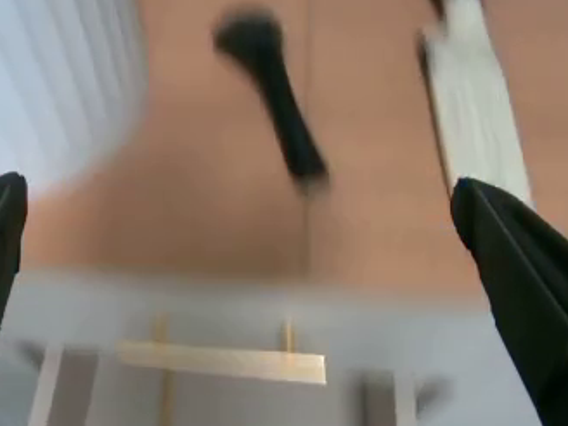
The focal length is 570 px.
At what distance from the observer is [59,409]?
0.558 meters

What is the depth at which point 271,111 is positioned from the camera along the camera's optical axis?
342 mm

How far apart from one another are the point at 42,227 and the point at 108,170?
0.049 m

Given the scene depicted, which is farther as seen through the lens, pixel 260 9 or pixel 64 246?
pixel 260 9

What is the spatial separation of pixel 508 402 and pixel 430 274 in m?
0.217

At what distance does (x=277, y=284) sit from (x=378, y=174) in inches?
3.46

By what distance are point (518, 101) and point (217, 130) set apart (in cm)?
18.4

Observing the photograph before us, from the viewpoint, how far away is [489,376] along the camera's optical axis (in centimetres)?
40.5

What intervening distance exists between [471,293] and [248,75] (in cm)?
18.4

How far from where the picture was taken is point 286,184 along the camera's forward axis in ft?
1.044

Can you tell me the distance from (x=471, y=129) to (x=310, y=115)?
0.303 feet

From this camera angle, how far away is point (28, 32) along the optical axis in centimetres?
25.3

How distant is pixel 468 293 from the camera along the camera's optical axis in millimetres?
296

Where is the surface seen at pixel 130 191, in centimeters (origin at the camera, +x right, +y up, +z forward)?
(-8.6, 1.2, 30.7)

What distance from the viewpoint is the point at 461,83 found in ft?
1.188

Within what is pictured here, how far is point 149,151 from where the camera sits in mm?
322

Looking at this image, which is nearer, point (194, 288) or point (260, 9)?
point (194, 288)

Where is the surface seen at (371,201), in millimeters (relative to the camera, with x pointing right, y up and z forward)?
(45, 6, 315)

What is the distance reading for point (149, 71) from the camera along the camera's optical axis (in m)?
0.356

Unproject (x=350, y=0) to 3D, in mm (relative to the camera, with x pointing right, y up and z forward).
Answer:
(45, 149, 407)
